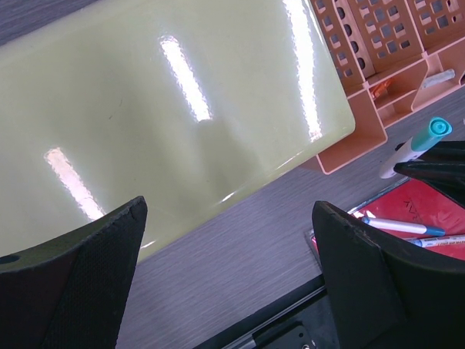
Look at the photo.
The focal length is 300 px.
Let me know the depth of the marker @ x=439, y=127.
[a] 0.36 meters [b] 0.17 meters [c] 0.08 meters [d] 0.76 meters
b
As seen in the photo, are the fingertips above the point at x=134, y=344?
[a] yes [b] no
a
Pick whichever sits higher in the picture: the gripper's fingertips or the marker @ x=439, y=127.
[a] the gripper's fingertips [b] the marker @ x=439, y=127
b
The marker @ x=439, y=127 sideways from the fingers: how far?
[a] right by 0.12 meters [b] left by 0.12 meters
a
